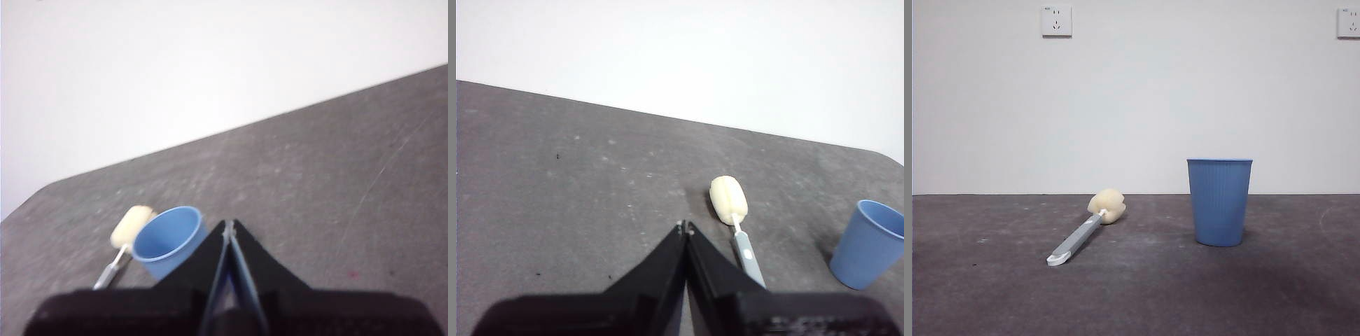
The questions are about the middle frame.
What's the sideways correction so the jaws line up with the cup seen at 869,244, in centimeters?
23.9 centimeters right.
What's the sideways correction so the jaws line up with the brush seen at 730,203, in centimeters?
6.9 centimeters right.
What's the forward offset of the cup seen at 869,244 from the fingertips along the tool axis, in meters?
~0.240 meters.
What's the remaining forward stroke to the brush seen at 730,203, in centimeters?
~31.6 centimeters.
